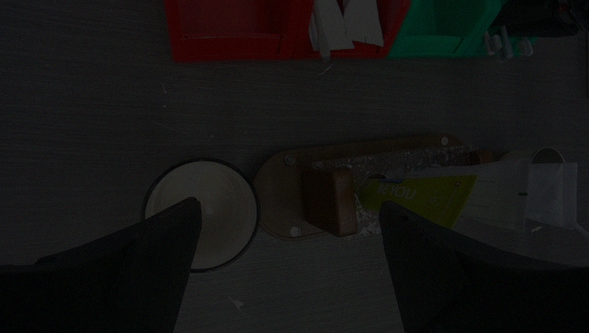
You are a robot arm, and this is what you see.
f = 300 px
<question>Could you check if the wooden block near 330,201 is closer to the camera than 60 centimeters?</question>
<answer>yes</answer>
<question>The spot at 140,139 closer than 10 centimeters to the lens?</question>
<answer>no</answer>
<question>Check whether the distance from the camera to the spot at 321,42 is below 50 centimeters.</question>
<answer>yes</answer>
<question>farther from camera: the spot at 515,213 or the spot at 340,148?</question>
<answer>the spot at 340,148</answer>
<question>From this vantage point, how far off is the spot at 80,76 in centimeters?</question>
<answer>~28.3 centimeters</answer>
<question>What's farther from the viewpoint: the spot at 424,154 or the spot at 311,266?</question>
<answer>the spot at 311,266</answer>
